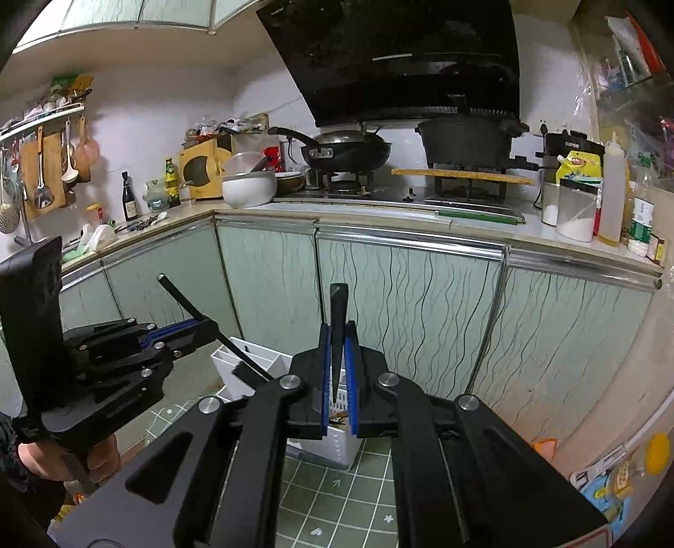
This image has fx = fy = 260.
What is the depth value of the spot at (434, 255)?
509 mm.
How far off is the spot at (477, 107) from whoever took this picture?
697 mm.
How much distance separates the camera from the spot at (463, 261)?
478 mm.
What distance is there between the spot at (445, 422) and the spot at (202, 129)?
1371 mm.
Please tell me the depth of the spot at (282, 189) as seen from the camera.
891 mm.
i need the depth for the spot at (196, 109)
1132 mm.
